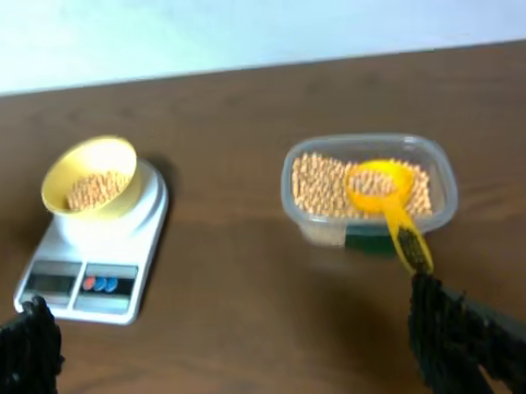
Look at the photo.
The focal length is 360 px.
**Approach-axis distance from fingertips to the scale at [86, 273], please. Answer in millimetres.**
261 mm

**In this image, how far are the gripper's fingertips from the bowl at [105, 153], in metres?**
0.403 m

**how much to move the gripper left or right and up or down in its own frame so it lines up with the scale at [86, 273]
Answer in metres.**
Left 0.156 m, then down 0.180 m

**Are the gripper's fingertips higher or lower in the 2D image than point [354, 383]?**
Higher

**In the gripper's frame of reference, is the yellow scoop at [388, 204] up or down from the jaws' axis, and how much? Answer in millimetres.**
Down 71 mm

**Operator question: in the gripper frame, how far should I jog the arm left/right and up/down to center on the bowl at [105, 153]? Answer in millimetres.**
Left 151 mm, then down 71 mm

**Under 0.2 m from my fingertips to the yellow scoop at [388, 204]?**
No

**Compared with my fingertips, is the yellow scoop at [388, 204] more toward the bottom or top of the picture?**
Top

